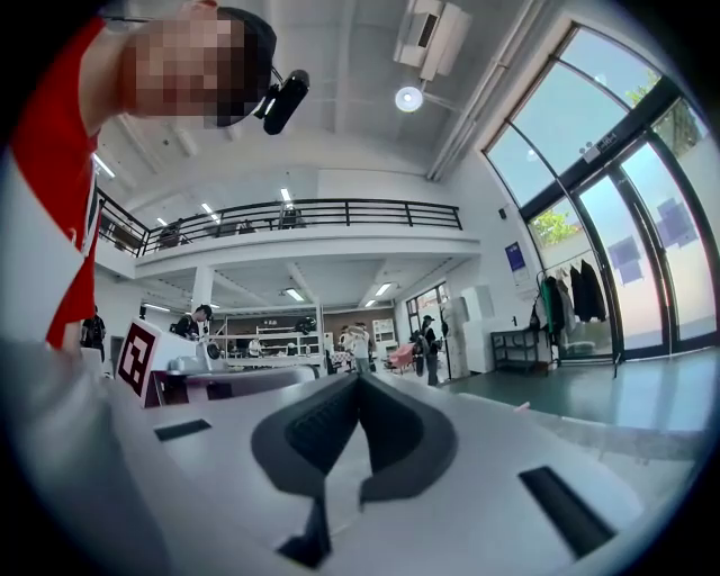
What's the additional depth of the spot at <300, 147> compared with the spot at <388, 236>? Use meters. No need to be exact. 0.6
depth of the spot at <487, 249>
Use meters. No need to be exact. 3.0
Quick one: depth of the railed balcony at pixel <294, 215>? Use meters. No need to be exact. 3.2
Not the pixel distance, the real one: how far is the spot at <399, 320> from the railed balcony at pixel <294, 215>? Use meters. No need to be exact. 5.3
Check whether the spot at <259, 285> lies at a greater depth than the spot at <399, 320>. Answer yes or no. no
